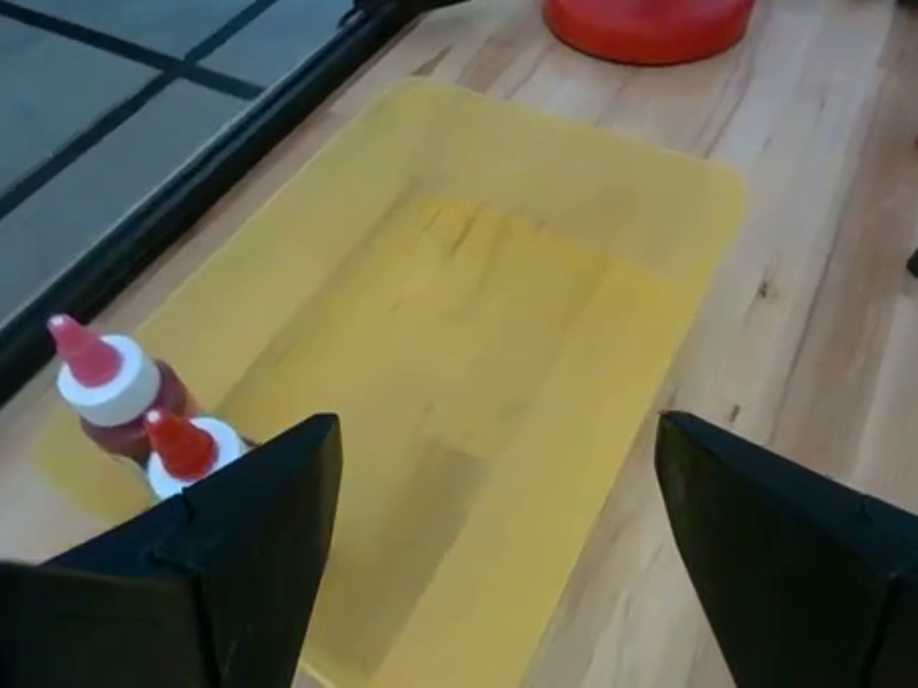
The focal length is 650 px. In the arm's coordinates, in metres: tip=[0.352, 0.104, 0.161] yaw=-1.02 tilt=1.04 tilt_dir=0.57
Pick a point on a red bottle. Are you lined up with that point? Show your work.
Red bottle: at (119, 385)
Spot straight below the gripper: (493, 672)
Offset right in the picture ~ -0.114 m
Offset up in the picture ~ 0.061 m
Picture right, in the arm's axes = (cos(yaw), sin(yaw)) = (cos(-1.02), sin(-1.02)) = (0.523, -0.852)
Picture up, in the arm's axes = (-sin(yaw), cos(yaw)) = (0.852, 0.523)
Move = offset right * picture right + offset up * picture up = -0.114 * (0.523, -0.852) + 0.061 * (0.852, 0.523) = (-0.008, 0.129) m
Goal = tip + move = (0.352, 0.104) + (-0.008, 0.129) = (0.344, 0.233) m
Length of the move = sqrt((-0.008)**2 + 0.129**2) = 0.129 m
Lined up (within 0.02 m)? 0.129 >= 0.02, so no
